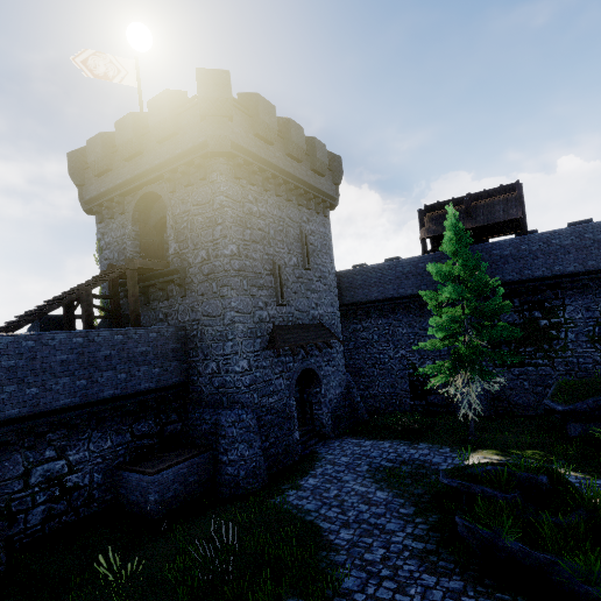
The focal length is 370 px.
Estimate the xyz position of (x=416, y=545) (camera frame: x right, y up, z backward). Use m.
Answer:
(2.98, -6.32, -9.18)

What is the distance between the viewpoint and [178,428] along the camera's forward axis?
660 inches

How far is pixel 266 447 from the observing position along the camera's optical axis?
1557 centimetres

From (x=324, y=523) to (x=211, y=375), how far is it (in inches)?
314

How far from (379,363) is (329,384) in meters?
6.80

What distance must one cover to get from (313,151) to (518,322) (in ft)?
51.8

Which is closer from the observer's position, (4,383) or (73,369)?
(4,383)

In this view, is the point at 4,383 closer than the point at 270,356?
Yes

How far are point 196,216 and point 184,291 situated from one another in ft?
11.3

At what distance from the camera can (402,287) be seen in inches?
1008

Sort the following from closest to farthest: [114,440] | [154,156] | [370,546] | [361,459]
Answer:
[370,546] < [114,440] < [361,459] < [154,156]

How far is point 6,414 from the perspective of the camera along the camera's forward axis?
11.2 meters

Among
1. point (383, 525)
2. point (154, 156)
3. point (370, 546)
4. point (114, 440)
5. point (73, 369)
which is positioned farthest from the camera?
point (154, 156)

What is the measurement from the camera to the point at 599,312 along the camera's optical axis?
20101mm

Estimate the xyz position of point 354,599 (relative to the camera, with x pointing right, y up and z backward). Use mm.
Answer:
(1138, -6280, -7457)

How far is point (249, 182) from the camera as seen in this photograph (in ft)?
57.9

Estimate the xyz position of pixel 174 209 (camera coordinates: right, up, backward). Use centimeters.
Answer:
(-588, 422, -1778)

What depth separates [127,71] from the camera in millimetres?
19907

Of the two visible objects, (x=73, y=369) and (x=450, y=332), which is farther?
(x=450, y=332)

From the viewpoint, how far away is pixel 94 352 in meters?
13.7

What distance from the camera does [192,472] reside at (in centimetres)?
1419

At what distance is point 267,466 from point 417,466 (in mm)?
6194

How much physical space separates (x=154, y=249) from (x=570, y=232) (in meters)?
22.6
